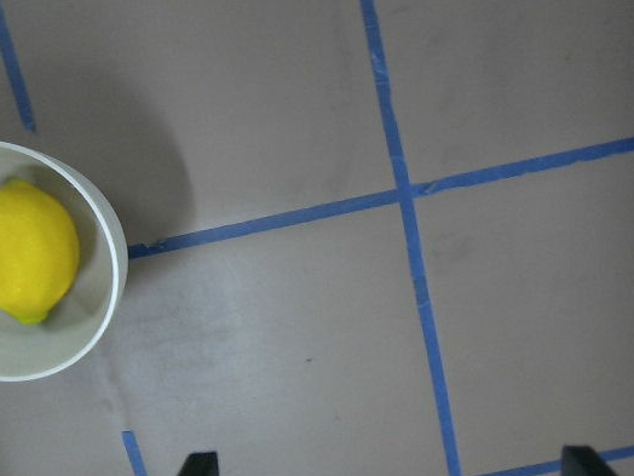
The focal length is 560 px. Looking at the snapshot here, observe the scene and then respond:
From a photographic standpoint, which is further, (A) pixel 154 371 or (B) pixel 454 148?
(A) pixel 154 371

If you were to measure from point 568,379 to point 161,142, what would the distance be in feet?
1.138

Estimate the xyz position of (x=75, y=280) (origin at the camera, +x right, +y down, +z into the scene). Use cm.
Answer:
(-17.6, 3.1, 42.0)

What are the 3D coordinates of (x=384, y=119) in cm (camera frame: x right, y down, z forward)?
(4.6, -8.1, 38.8)

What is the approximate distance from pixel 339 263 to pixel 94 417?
22.8cm

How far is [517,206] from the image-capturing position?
39.5 cm

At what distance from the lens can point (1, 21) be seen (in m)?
0.390

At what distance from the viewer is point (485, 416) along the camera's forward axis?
427 millimetres

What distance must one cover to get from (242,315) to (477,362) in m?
0.181

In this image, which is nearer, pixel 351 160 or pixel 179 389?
pixel 351 160

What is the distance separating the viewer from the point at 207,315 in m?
0.422

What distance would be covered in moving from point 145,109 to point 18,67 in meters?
0.089

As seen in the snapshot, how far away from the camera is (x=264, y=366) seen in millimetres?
427

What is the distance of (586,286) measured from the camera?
1.322 feet

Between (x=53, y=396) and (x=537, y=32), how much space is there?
0.442m

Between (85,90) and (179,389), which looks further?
(179,389)

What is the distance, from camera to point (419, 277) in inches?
16.08

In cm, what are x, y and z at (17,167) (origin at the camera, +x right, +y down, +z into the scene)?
(-20.0, -4.7, 38.8)

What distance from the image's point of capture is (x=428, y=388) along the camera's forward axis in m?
0.424

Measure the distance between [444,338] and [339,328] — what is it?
3.13 inches

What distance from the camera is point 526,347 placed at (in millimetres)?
414
